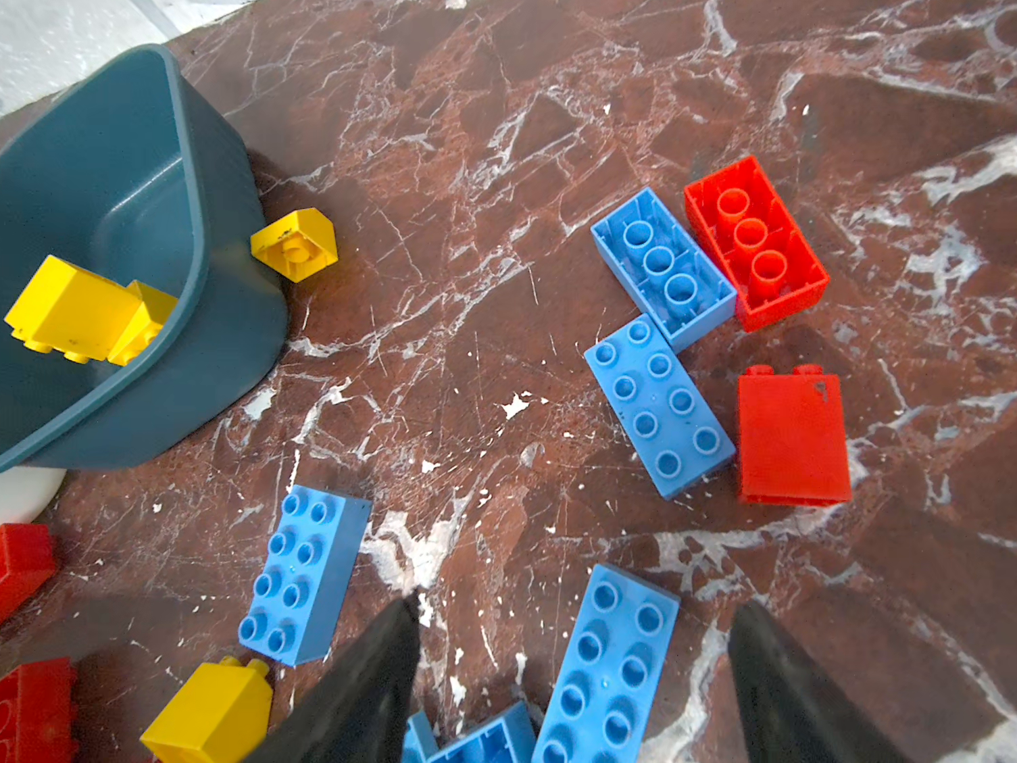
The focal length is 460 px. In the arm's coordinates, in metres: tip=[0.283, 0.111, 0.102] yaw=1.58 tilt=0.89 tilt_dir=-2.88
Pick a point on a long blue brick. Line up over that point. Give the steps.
Long blue brick: pixel (610, 660)
Spot straight below the gripper: (624, 594)
Gap right in the picture ~ -0.006 m
Gap up in the picture ~ -0.019 m
Picture right, in the arm's axes = (cos(yaw), sin(yaw)) = (cos(1.58), sin(1.58)) = (-0.009, 1.000)
Picture up, in the arm's axes = (-sin(yaw), cos(yaw)) = (-1.000, -0.009)
Move = gap right * picture right + gap up * picture up = -0.006 * (-0.009, 1.000) + (-0.019) * (-1.000, -0.009) = (0.019, -0.006) m
Target = tip + move = (0.283, 0.111) + (0.019, -0.006) = (0.302, 0.105) m
Length of the move = sqrt(0.019**2 + (-0.006)**2) = 0.01992 m
Already lined up (within 0.02 m)? 0.01992 < 0.02, so yes
